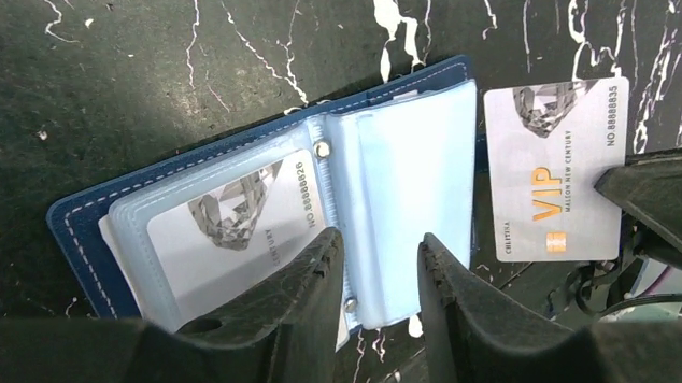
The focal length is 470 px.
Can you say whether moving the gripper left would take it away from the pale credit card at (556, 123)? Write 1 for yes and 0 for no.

1

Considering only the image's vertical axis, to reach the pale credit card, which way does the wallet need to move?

Up.

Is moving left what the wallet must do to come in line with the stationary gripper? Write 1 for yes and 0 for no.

0

